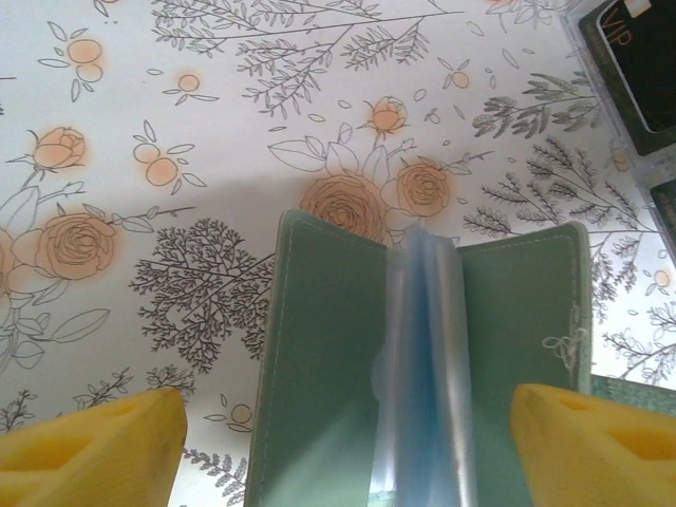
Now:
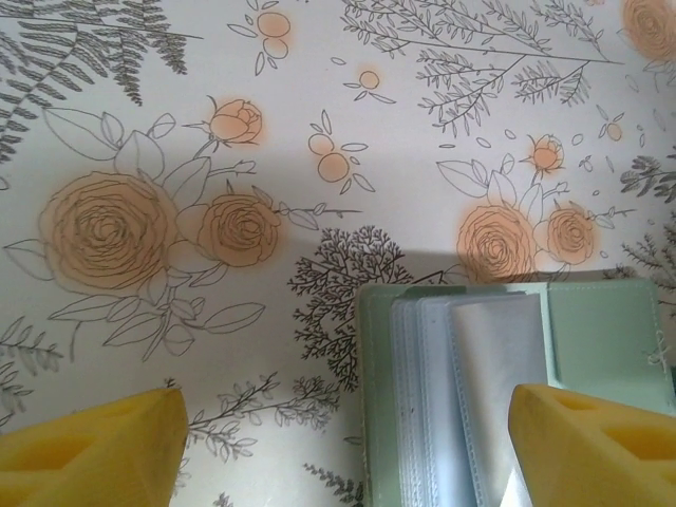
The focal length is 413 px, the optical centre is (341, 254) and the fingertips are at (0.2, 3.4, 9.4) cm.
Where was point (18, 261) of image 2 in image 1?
out of view
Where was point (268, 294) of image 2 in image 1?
[111, 298]
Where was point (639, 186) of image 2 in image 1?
[494, 127]
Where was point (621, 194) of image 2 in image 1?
[475, 139]
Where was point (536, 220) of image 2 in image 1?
[382, 181]
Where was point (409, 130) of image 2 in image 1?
[235, 121]
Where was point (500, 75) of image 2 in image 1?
[327, 50]
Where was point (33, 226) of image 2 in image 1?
out of view
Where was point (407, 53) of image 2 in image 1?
[225, 49]
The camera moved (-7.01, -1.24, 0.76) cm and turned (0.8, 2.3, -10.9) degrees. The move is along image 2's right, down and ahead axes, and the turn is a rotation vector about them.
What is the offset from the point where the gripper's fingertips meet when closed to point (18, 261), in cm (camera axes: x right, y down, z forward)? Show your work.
Same point in image 1: out of view, so can't triangulate
Depth ≈ 12.4 cm
Right of the camera = (x - centre x) · depth / focal length = (18 - 341) · 12.4 / 413 = -9.7 cm
Down from the camera = (y - centre y) · depth / focal length = (261 - 254) · 12.4 / 413 = 0.2 cm
From the fingertips = (right, down, depth) - fingertips = (-9.7, 0.2, 12.4) - (0.2, 3.4, 9.4) = (-9.9, -3.2, 3.0) cm
Between the fingers? no
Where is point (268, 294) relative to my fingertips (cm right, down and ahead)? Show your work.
Same point in image 1: (111, 298)
Lens distortion: small
With the camera's turn undone = (111, 298) rotated by (-0.8, -2.3, 10.9) degrees = (84, 258)
Parallax in x = 84 - 268 = -184 px
Pixels from centre = 84 - 341 = -257 px
Depth = (focal length · move right - pixels from centre · move ahead) / parallax = (413 · (-7.01) - (-257) · 0.76) / (-184) = (-2895.13 - (-195.32)) / (-184) = -2699.81 / (-184) = 14.7 cm
Right of the camera = (x - centre x) · depth / focal length = (268 - 341) · 14.7 / 413 = -2.6 cm
Down from the camera = (y - centre y) · depth / focal length = (294 - 254) · 14.7 / 413 = 1.4 cm
From the fingertips = (right, down, depth) - fingertips = (-2.6, 1.4, 14.7) - (0.2, 3.4, 9.4) = (-2.8, -2.0, 5.3) cm
Between the fingers? no
